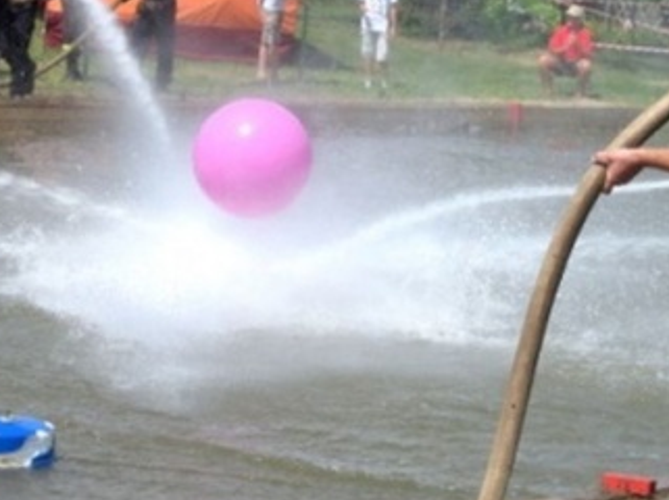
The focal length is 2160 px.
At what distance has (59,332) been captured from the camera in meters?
10.5

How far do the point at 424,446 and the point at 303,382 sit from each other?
4.02 feet

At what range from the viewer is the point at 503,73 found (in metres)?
31.2

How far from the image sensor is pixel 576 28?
93.6ft

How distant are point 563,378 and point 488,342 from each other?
74 centimetres

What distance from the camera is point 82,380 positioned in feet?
30.9

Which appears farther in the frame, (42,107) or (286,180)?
(42,107)

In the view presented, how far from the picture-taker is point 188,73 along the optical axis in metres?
25.5

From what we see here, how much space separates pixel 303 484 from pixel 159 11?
1456cm

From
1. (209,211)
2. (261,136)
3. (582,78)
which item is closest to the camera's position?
(261,136)

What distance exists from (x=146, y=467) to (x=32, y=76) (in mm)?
13070

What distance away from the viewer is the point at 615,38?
122 feet

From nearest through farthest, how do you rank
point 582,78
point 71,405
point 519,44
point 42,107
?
point 71,405 → point 42,107 → point 582,78 → point 519,44

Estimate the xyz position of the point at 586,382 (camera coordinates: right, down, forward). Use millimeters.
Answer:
(1181, 621, 10069)

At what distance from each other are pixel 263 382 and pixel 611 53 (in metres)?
26.8

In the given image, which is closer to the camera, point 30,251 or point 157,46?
point 30,251

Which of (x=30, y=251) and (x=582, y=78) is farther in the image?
(x=582, y=78)

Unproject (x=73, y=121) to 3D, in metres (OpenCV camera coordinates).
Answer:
(-2.42, -1.19, 20.12)

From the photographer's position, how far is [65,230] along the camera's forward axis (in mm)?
13820

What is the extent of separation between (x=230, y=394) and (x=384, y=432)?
88 centimetres

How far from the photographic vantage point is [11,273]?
39.5 feet

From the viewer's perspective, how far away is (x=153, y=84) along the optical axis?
2271 cm

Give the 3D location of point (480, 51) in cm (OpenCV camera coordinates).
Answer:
(239, -327, 3530)
